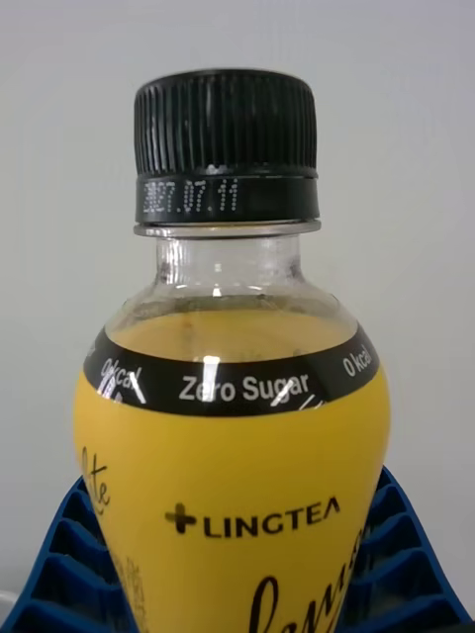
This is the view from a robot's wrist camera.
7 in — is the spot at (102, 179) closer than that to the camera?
No
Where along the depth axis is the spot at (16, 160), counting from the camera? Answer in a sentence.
I'd estimate 11.6 in.
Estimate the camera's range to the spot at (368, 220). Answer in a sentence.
The depth is 10.4 in.
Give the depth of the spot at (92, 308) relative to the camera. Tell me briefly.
Maybe 11.7 in.
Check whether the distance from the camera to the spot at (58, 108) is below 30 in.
Yes
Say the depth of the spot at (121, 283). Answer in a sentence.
It's 11.5 in away.
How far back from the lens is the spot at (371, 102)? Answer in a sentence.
I'd say 10.0 in.
